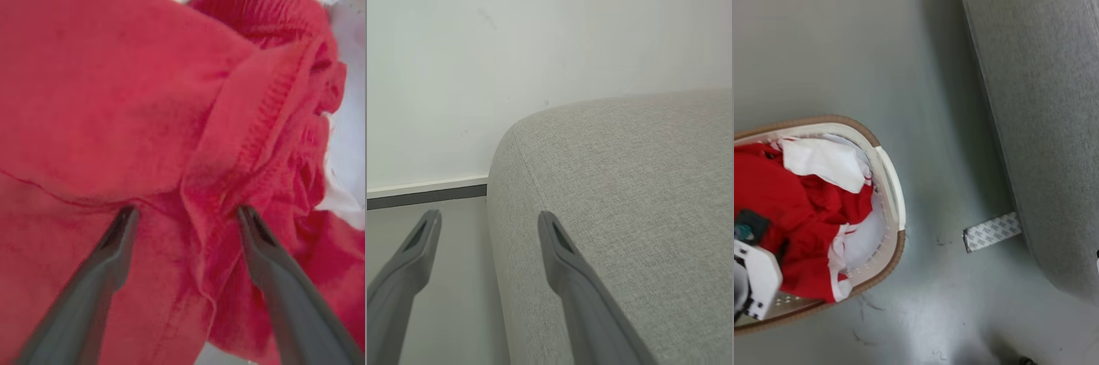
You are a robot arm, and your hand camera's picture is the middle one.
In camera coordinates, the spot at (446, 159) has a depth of 597 mm.
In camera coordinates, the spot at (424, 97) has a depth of 496 mm.
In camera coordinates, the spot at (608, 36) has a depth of 558 mm.
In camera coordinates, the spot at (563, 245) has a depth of 90 mm.
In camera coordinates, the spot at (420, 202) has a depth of 636 mm.
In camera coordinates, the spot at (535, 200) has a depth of 230 mm.
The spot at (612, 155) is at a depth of 245 mm.
